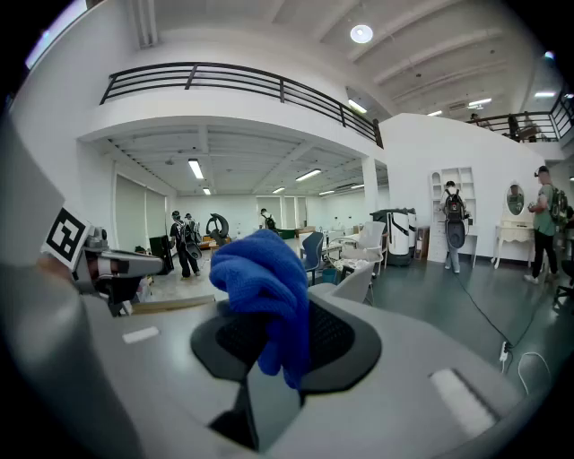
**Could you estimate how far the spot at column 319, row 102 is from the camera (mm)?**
2181 mm

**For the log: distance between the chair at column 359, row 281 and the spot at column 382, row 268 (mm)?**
2068 mm

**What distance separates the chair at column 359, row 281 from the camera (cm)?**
58.5 cm

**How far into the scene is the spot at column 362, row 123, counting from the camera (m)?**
2.830 m

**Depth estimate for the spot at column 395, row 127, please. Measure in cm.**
259.4 cm

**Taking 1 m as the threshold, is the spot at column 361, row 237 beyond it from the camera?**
yes

